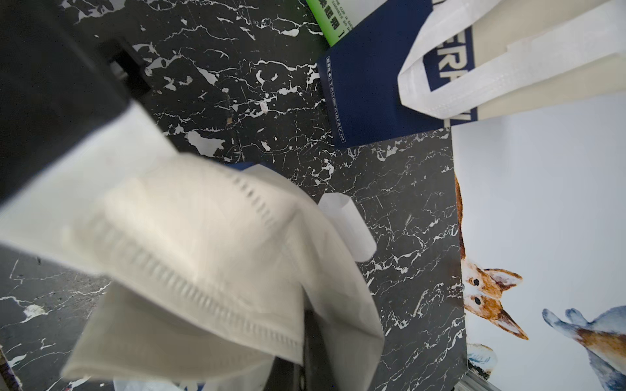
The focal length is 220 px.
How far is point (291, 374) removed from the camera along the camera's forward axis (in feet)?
0.202

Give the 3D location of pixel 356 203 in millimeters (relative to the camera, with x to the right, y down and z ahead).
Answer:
(87, 7, 365)

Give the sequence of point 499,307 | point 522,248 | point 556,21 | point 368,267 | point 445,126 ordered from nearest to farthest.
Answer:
point 556,21, point 445,126, point 368,267, point 522,248, point 499,307

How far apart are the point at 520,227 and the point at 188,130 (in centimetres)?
59.6

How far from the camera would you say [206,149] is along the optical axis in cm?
26.1

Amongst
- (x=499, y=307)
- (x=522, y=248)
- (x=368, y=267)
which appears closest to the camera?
(x=368, y=267)

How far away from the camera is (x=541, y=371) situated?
1.493 ft

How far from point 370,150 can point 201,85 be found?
0.262 meters

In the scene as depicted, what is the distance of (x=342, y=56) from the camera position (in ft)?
0.857

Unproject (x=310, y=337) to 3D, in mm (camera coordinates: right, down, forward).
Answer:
(2, 45, 76)

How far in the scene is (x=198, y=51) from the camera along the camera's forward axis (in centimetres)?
25.0

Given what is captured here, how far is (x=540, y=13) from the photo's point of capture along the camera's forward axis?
0.135 m

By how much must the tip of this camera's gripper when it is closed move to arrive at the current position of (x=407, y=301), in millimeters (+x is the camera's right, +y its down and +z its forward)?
(207, 144, 346)

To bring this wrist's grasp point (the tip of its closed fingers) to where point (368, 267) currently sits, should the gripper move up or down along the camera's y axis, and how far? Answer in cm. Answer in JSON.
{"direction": "down", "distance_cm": 6.3}

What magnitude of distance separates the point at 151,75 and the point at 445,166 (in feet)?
1.687

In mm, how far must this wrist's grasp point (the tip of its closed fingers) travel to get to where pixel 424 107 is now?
181

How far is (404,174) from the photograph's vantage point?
1.340 feet

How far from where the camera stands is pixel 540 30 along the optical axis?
0.137m

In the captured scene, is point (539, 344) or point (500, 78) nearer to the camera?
point (500, 78)

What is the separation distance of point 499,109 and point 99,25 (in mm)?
365

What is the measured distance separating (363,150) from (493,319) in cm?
51.1

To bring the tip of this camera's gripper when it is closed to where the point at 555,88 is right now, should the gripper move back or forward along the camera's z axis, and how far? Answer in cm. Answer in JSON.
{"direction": "forward", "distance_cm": 4.7}

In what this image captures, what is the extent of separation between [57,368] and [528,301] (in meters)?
0.744

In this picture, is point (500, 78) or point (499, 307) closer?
point (500, 78)

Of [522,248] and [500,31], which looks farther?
[522,248]

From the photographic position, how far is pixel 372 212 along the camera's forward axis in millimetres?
381

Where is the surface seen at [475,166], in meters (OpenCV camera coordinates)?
(0.366, -0.062, 0.464)
